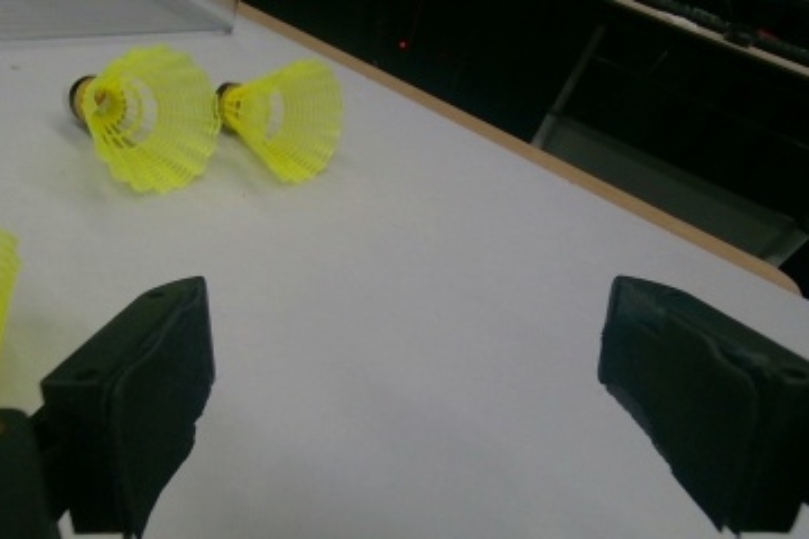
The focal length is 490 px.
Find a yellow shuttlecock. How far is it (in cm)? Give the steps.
Location: (147, 151)
Opposite edges: (97, 152), (213, 87)
Span in the image = sqrt((213 - 97)^2 + (152 - 87)^2) = 133 px
Actual span: about 6.1 cm
Distance from the camera = focal length * actual span / span in the image = 490 * 6.1 / 133 = 22.5 cm
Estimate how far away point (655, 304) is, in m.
0.082
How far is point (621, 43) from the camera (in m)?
1.417
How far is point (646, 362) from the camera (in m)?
0.083
